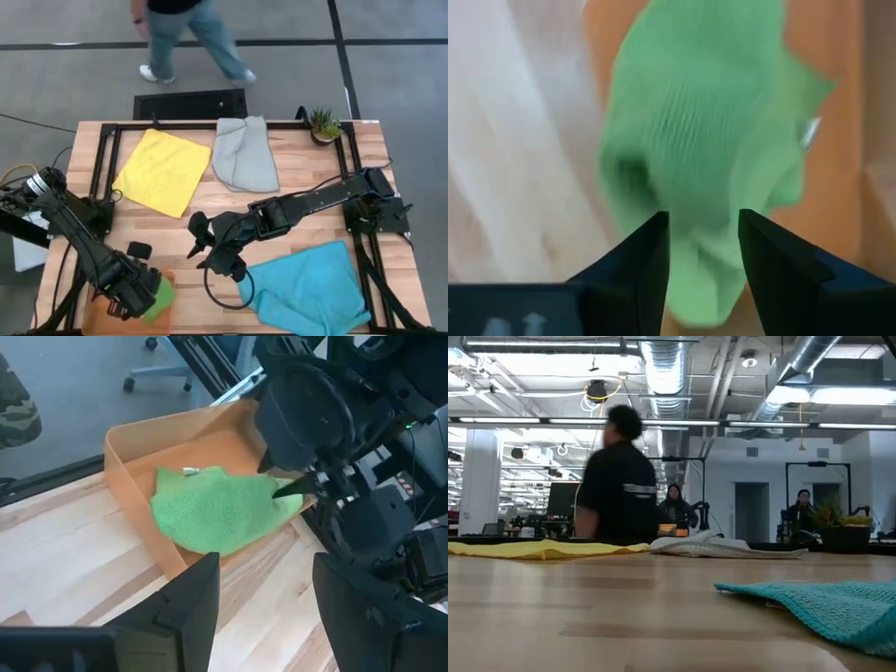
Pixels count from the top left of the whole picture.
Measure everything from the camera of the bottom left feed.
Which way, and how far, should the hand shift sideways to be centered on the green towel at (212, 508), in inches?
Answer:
1.4 inches to the left.
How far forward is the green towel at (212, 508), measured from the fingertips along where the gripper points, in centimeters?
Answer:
Around 18.4 centimeters.
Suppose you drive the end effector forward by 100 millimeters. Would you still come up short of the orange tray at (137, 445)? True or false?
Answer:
True.
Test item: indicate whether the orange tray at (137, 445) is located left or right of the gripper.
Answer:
Left.
